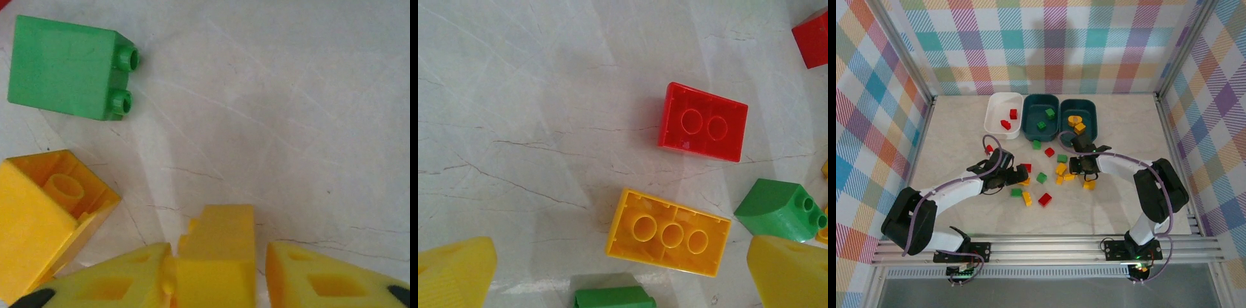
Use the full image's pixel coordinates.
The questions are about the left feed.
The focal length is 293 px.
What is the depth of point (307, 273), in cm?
6.9
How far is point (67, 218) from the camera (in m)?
0.089
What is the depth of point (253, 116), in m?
0.111
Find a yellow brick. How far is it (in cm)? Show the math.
Pixel: (214, 254)
Edge pixels: (174, 264), (255, 264)
Span in the image = 255 - 174 = 81 px
Real span ≈ 1.9 cm
Depth = focal length × real span / span in the image = 293 × 1.9 / 81 = 6.9 cm
